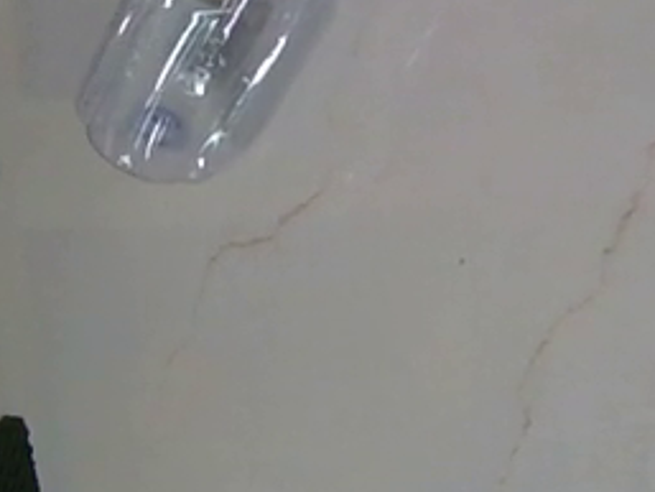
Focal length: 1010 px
Guess how far the surface at (179, 200) is from the lens.
40.2 centimeters
If you stretched a string from the surface at (3, 138) straight to the surface at (179, 200), how long would it be?
18.4 centimeters
What's the depth to the surface at (3, 138)?
54.6 centimeters
camera to the surface at (225, 136) longer than camera to the surface at (610, 210)? True or false?
true
How far back from the lens is the surface at (625, 281)?
23.5 centimeters
What's the distance to the surface at (572, 457) from the camera position?
25.1 centimeters
